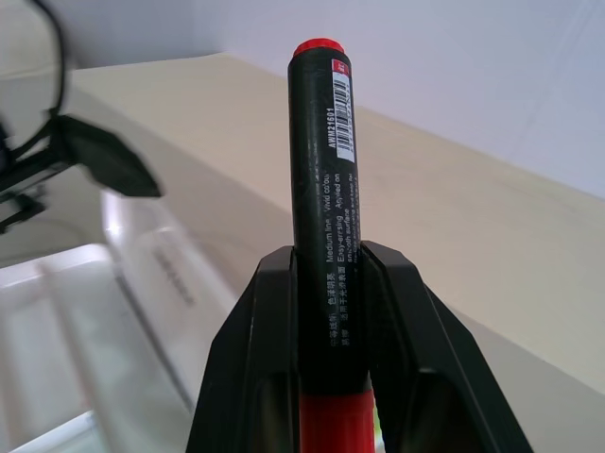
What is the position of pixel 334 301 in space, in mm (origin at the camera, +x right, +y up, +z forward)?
(8, -17, 82)

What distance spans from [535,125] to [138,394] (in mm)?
687

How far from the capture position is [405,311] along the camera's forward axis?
0.065 metres

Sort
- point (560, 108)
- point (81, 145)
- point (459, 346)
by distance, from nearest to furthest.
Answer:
point (459, 346) → point (81, 145) → point (560, 108)

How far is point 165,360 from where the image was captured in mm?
244

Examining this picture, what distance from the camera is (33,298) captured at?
269 mm

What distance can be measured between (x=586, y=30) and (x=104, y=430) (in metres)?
0.727

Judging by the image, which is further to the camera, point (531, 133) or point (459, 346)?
point (531, 133)

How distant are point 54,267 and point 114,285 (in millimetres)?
58

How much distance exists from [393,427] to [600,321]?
1.268ft

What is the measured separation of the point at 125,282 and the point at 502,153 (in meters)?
0.653

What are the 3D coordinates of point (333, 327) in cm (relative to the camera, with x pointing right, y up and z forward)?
(0.8, -2.2, 8.1)

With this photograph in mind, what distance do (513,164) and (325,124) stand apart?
0.674m

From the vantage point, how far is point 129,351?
9.51 inches

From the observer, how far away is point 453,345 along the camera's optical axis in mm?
61

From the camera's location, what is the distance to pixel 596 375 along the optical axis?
291 mm

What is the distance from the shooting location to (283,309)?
0.217 ft

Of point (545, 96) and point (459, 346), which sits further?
point (545, 96)

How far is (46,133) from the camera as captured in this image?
17.8cm

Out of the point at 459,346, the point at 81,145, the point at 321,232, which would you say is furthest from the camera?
the point at 81,145

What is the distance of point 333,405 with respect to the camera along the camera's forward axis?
3.15 inches

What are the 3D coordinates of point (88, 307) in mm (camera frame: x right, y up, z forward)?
(-151, -59, 266)
